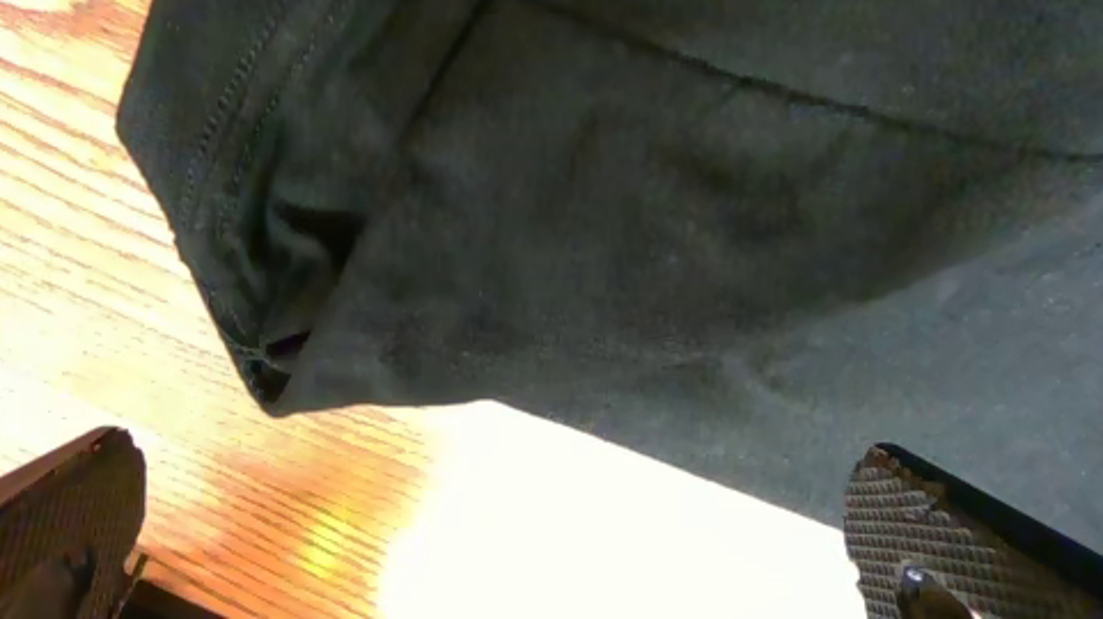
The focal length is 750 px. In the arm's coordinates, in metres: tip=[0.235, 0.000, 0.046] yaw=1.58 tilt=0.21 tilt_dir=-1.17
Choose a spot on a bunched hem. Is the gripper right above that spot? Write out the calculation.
Bunched hem: at (280, 287)
Going straight down, the gripper lands at: (554, 239)
Error right in the picture ≈ -0.058 m
Error up in the picture ≈ -0.019 m
Picture right, in the arm's axes = (cos(yaw), sin(yaw)) = (cos(1.58), sin(1.58)) = (-0.009, 1.000)
Picture up, in the arm's axes = (-sin(yaw), cos(yaw)) = (-1.000, -0.009)
Move = error right × picture right + error up × picture up = -0.058 × (-0.009, 1.000) + (-0.019) × (-1.000, -0.009) = (0.020, -0.058) m
Goal = tip + move = (0.235, 0.000) + (0.020, -0.058) = (0.255, -0.058) m
Distance to move = √(0.020² + (-0.058)²) = 0.061 m
Lined up (within 0.02 m)? 0.061 ≥ 0.02, so no
